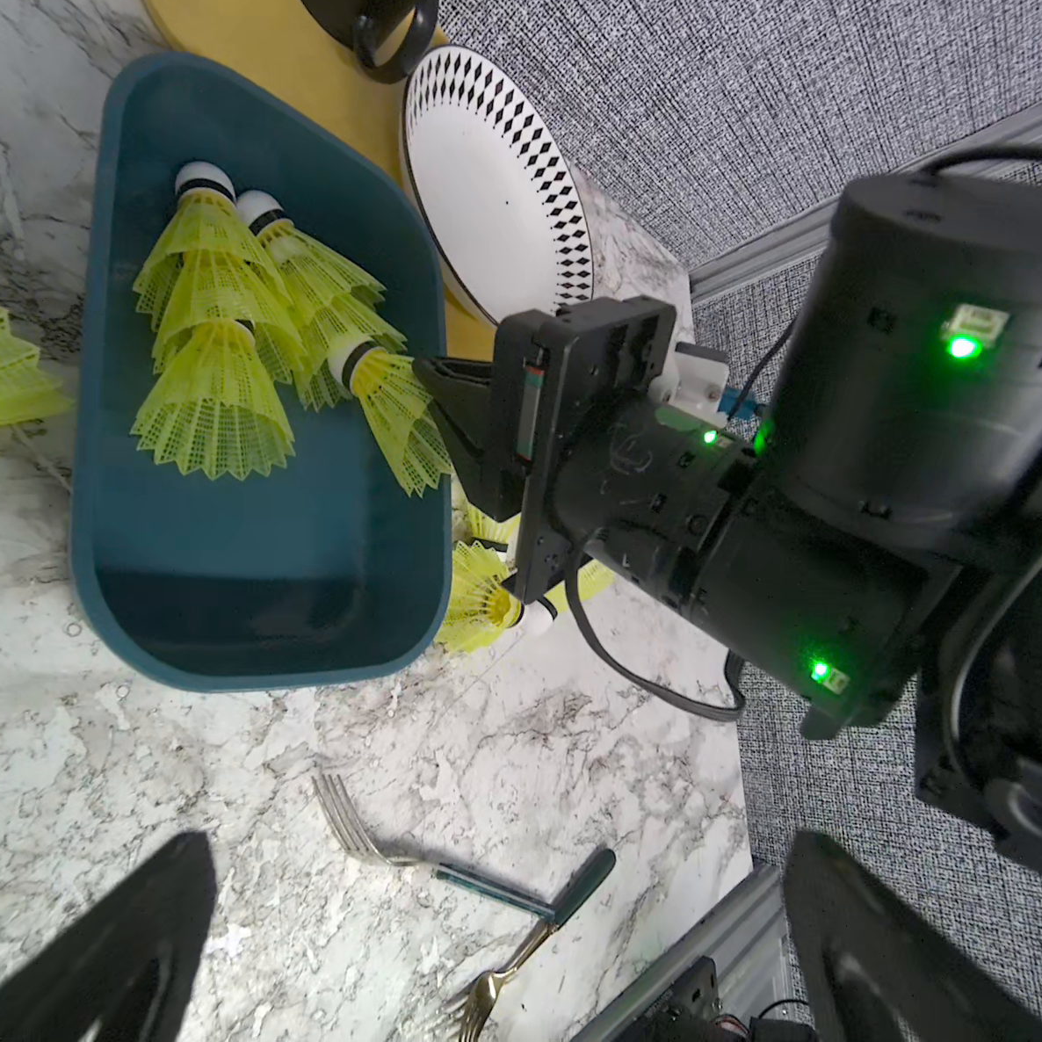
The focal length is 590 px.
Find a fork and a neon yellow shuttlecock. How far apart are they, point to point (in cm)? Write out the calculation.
Fork: at (350, 831), depth: about 30.4 cm
Neon yellow shuttlecock: at (210, 424), depth: about 25.0 cm
Difference in the image plane: about 19.4 cm
Depth difference = 30.4 - 25.0 = 5.4 cm
Straight-line distance = sqrt(difference in the image plane^2 + depth difference^2) = sqrt(19.4^2 + 5.4^2) = 20.1 cm
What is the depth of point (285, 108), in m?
0.272
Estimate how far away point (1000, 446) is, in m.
0.111
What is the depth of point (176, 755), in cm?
25.8
